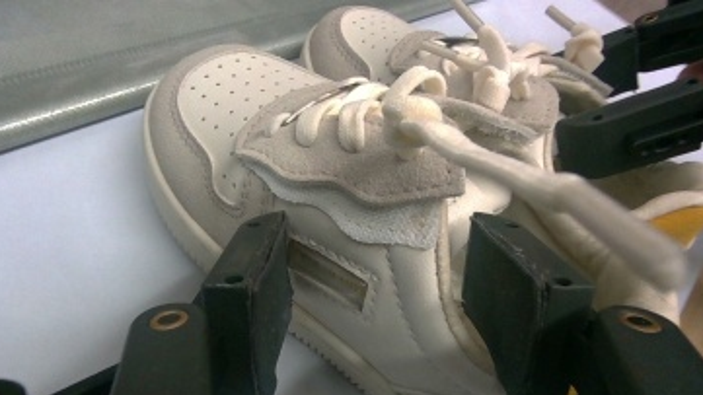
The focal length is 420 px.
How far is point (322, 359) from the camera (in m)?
0.130
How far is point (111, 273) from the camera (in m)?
0.127
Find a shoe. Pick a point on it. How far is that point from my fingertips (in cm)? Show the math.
Where the fingertips would meet: pixel (375, 261), depth ≈ 11.4 cm
Shoe: pixel (271, 139), depth ≈ 9.6 cm
Ahead = object depth - fingertip depth = 9.6 - 11.4 = -1.8 cm
Right of the fingertips ≈ -2.5 cm
Down from the fingertips ≈ -2.9 cm
Distance = √(ahead² + right² + down²) = √((-1.8)² + (-2.5)² + (-2.9)²) = 4.2 cm
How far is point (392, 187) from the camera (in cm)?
8.2
